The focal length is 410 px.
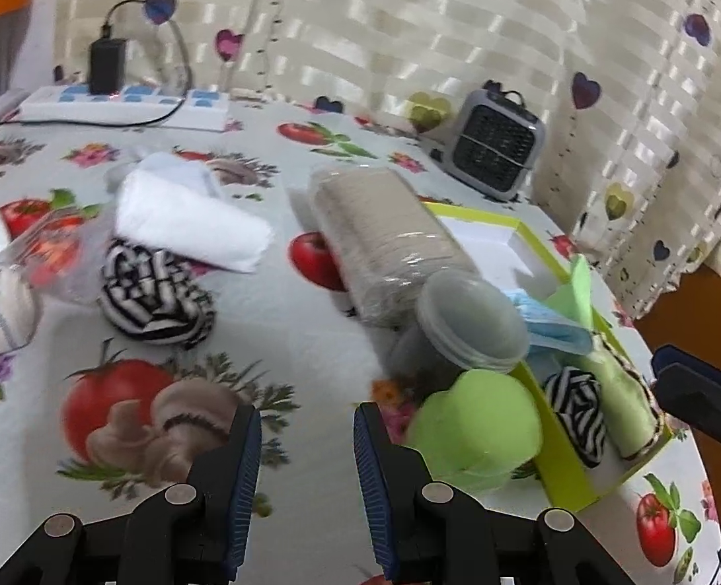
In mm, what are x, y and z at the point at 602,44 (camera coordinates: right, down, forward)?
(420, -411, 497)

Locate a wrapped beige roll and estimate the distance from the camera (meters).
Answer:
(384, 236), 0.250 meters

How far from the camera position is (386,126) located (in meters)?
0.614

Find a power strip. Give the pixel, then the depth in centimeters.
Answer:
(127, 101), 36.3 centimeters

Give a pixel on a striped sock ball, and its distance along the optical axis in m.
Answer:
(156, 292), 0.194 m

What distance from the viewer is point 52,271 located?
0.580ft

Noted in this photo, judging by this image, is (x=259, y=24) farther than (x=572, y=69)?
No

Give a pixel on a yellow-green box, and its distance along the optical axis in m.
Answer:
(536, 246), 0.410 m

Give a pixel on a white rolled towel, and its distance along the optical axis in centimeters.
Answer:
[189,220], 22.2 centimeters

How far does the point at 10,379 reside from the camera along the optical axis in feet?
0.486

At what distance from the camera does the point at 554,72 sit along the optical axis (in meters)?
0.576

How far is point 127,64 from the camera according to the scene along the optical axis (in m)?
0.432

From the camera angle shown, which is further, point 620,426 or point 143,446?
point 620,426

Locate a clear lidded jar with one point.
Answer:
(470, 319)

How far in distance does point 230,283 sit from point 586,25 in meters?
0.704

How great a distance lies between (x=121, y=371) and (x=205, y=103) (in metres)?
0.346

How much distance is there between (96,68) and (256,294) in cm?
34.8

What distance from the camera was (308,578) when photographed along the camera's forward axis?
14.5 cm

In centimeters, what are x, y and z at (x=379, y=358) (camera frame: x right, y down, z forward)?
(1.2, 4.1, 25.4)

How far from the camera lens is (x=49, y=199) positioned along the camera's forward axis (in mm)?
249

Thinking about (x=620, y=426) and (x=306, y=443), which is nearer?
(x=306, y=443)

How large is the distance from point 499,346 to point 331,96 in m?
0.487

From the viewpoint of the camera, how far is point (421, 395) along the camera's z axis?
0.784 feet
